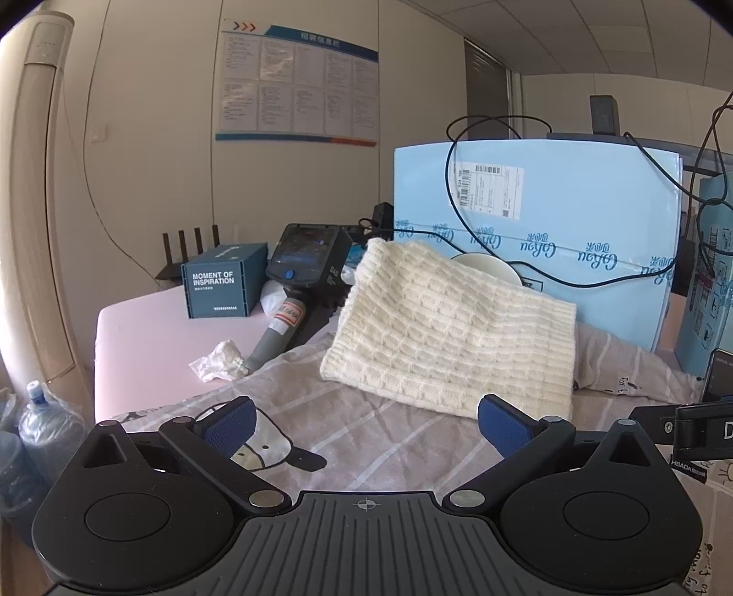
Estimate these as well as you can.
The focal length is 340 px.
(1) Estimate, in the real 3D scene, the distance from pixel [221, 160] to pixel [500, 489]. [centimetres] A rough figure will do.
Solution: 189 cm
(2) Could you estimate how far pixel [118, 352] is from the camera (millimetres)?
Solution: 406 mm
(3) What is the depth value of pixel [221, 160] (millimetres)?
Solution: 1547 mm
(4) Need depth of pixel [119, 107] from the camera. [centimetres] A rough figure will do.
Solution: 108 cm
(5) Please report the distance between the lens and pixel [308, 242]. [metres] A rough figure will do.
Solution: 0.38 m
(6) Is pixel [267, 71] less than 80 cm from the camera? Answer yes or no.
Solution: no
